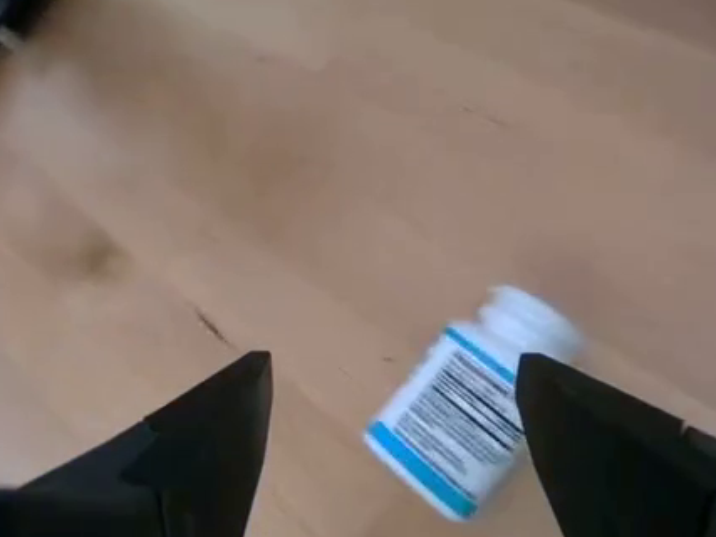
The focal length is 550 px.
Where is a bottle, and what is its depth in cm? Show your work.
Pixel: (443, 433)
Edge pixels: (409, 485), (551, 306)
Apparent size = √((551 - 409)² + (485 - 306)²) = 228 px
Actual size ≈ 8.9 cm
Depth = focal length · actual size / apparent size = 550 · 8.9 / 228 = 21.5 cm
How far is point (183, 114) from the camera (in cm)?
32.2
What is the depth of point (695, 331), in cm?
21.6
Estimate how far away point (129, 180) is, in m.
0.322
